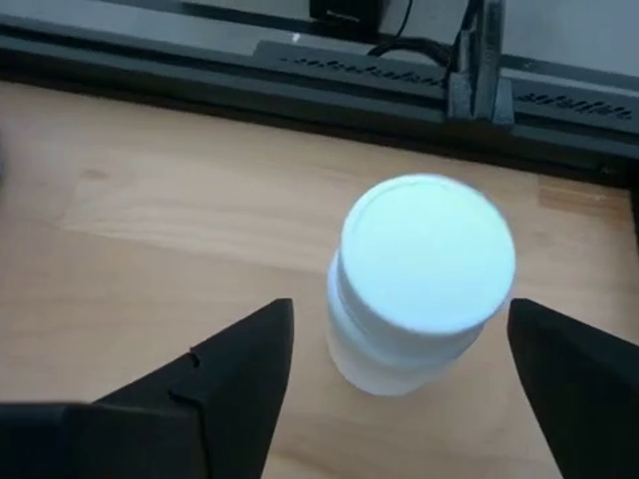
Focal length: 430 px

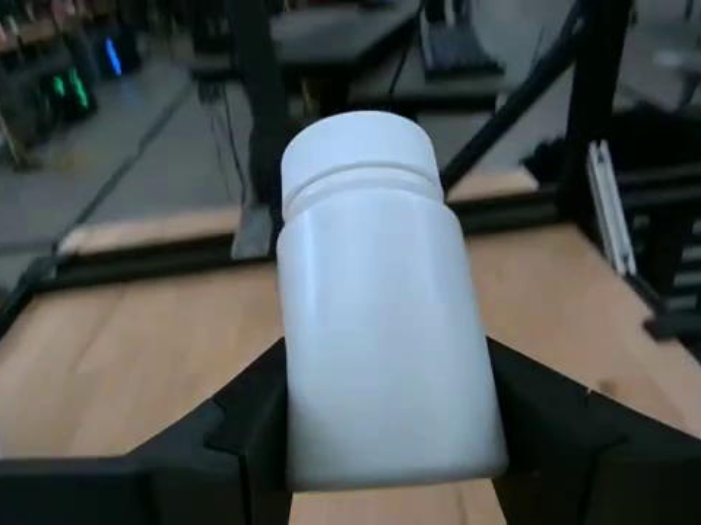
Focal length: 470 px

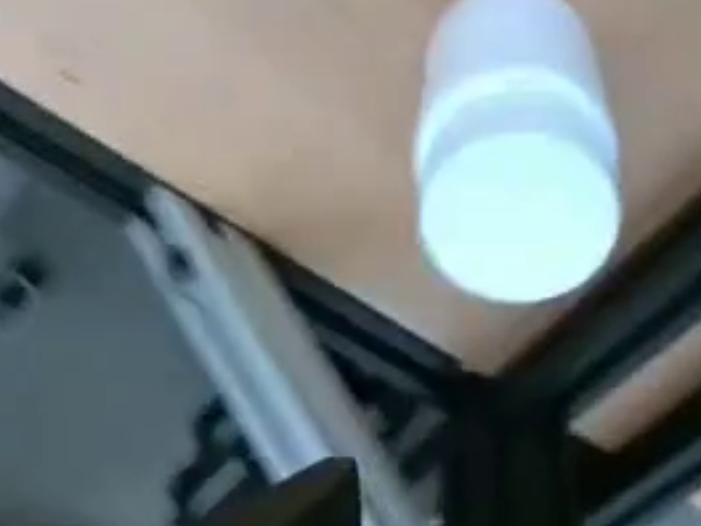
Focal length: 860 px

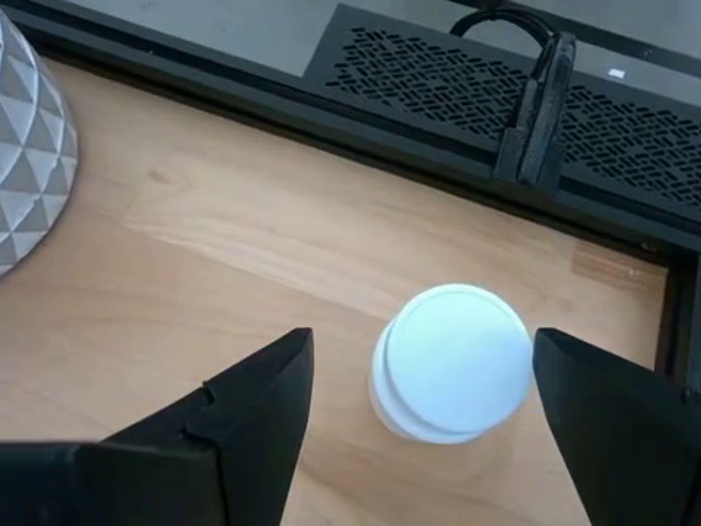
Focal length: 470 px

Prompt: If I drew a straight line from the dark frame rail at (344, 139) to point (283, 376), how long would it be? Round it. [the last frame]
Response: Roughly 14cm.

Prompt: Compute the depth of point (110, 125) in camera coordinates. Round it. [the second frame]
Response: Roughly 427cm.

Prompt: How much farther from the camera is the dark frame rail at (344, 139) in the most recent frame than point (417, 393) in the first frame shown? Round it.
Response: 6cm.

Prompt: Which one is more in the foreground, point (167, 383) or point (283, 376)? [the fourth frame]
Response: Point (283, 376).

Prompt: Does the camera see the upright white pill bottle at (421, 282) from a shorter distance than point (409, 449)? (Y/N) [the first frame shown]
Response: Y.

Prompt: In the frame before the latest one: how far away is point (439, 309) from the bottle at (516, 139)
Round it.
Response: Roughly 12cm.

